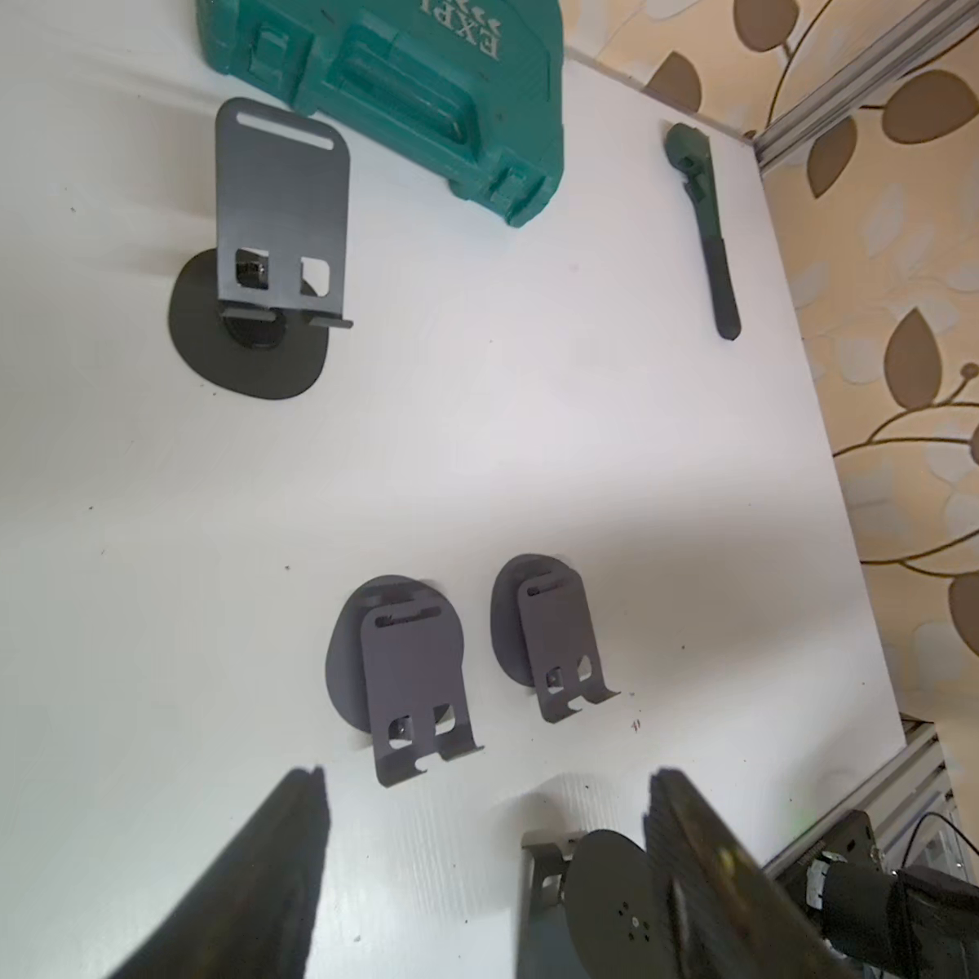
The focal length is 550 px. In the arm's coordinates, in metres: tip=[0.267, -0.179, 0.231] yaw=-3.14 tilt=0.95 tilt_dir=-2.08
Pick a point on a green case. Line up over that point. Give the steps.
Green case: pixel (438, 76)
Going straight down, the gripper lands at: (235, 724)
Offset right in the picture ≈ 0.063 m
Offset up in the picture ≈ 0.378 m
Picture right, in the arm's axes = (cos(yaw), sin(yaw)) = (cos(-3.14), sin(-3.14)) = (-1.000, -0.002)
Picture up, in the arm's axes = (-sin(yaw), cos(yaw)) = (0.002, -1.000)
Move = offset right × picture right + offset up × picture up = 0.063 × (-1.000, -0.002) + 0.378 × (0.002, -1.000) = (-0.062, -0.378) m
Target = tip + move = (0.267, -0.179) + (-0.062, -0.378) = (0.205, -0.557) m
Distance to move = √((-0.062)² + (-0.378)²) = 0.383 m
Lined up before moving (within 0.02 m)? 0.383 ≥ 0.02, so no
